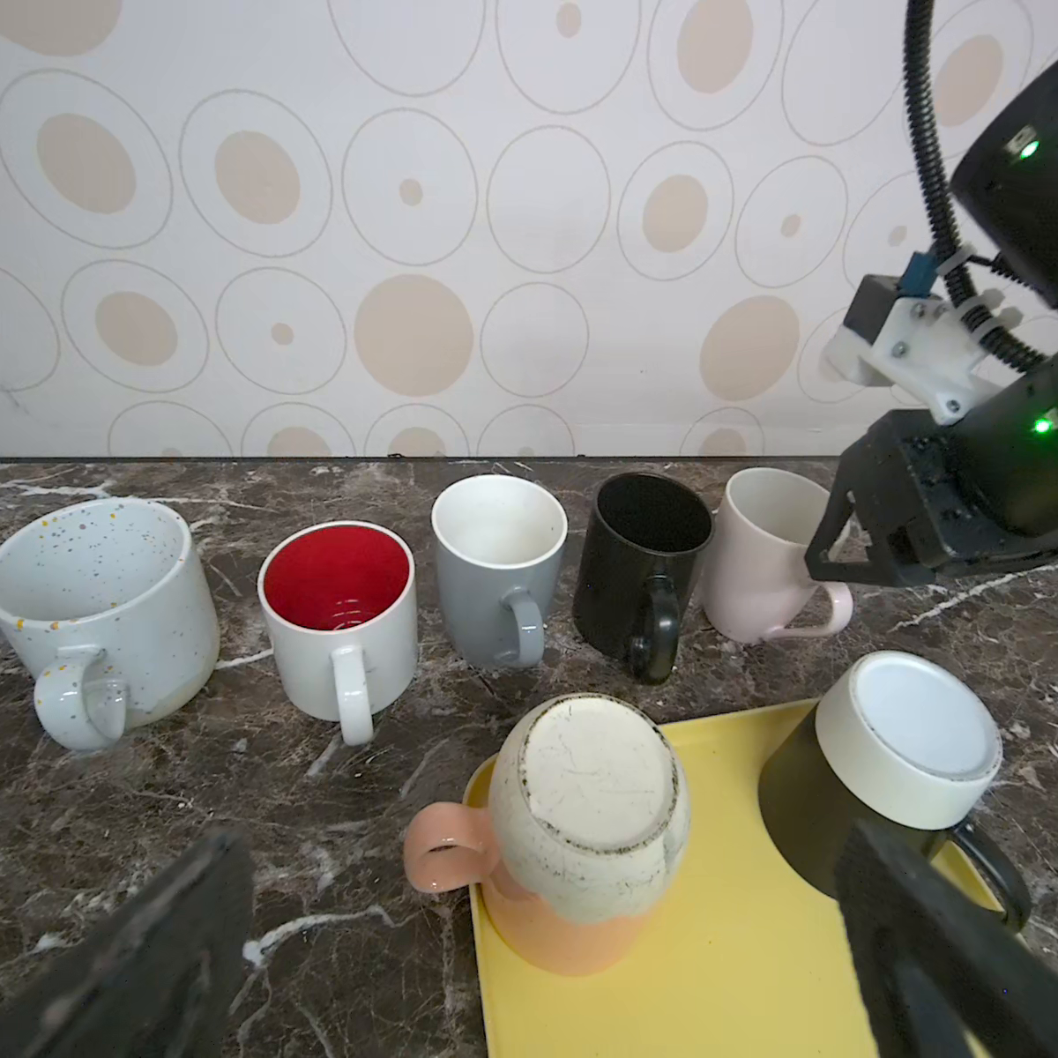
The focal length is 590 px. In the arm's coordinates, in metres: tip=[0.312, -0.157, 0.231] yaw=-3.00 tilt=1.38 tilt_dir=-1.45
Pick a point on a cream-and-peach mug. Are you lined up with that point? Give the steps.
Cream-and-peach mug: pixel (587, 805)
Where the gripper would land if lowered straight down: below the picture
Offset right in the picture ≈ 0.036 m
Offset up in the picture ≈ 0.082 m
Picture right, in the arm's axes = (cos(yaw), sin(yaw)) = (cos(-3.00), sin(-3.00)) = (-0.990, -0.141)
Picture up, in the arm's axes = (-sin(yaw), cos(yaw)) = (0.141, -0.990)
Move = offset right * picture right + offset up * picture up = 0.036 * (-0.990, -0.141) + 0.082 * (0.141, -0.990) = (-0.024, -0.086) m
Goal = tip + move = (0.312, -0.157) + (-0.024, -0.086) = (0.288, -0.243) m
Distance to move = sqrt((-0.024)^2 + (-0.086)^2) = 0.089 m
Lined up (within 0.02 m)? 0.089 >= 0.02, so no
